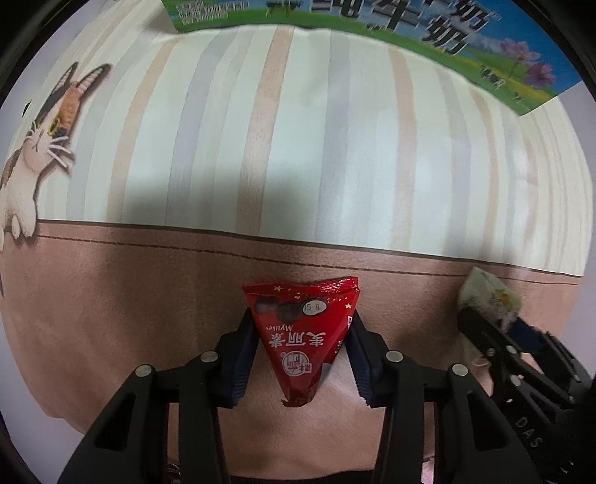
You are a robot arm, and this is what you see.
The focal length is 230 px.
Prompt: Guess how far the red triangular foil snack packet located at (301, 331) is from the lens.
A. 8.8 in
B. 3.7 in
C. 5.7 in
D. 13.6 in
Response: B

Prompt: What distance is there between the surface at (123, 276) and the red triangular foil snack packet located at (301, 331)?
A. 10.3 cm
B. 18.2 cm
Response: A

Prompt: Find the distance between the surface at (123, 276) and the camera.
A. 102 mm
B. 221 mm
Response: A

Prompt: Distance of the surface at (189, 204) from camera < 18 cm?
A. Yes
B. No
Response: A

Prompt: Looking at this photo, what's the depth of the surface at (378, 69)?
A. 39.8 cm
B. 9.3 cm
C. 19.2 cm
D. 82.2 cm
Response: B

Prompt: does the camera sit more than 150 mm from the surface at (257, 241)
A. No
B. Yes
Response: A

